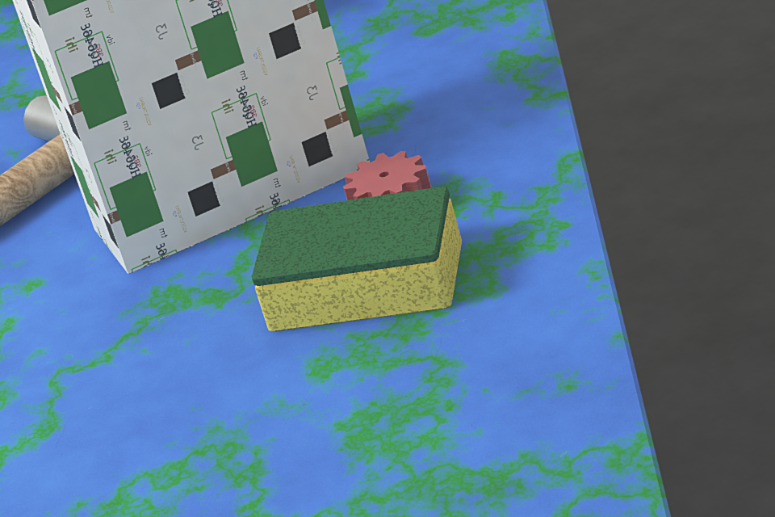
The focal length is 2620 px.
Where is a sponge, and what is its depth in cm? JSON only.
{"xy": [358, 259], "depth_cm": 136.9}
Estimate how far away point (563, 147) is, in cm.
148.6
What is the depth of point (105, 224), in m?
1.49
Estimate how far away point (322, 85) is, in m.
1.48
